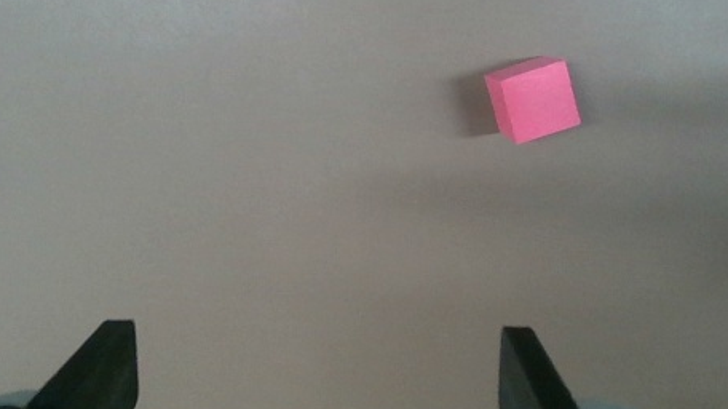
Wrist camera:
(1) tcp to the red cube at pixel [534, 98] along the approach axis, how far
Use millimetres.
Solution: About 380 millimetres
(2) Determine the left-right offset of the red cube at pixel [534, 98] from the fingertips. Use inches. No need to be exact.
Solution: 6 inches to the right
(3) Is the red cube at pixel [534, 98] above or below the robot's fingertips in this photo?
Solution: Above
